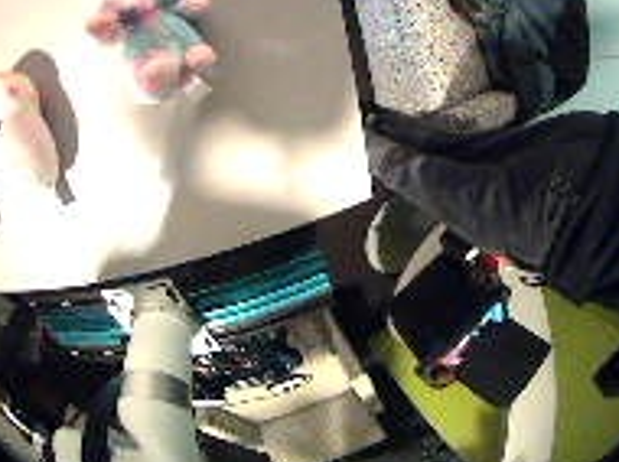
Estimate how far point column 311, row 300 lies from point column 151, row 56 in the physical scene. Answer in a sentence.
The Euclidean distance from point column 151, row 56 to point column 311, row 300 measures 0.440 m.
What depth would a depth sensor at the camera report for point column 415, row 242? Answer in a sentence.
The depth at point column 415, row 242 is 1.585 m.
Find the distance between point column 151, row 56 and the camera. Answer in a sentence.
From where the picture was taken, point column 151, row 56 is about 0.136 m away.
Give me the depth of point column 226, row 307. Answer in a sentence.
The distance from the camera to point column 226, row 307 is 0.423 m.
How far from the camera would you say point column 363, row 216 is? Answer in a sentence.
The estimated depth of point column 363, row 216 from the camera is 1.353 m.
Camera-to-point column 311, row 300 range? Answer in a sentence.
Point column 311, row 300 sits 0.472 m from the camera.
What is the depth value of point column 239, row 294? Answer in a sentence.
The estimated depth of point column 239, row 294 from the camera is 0.417 m.
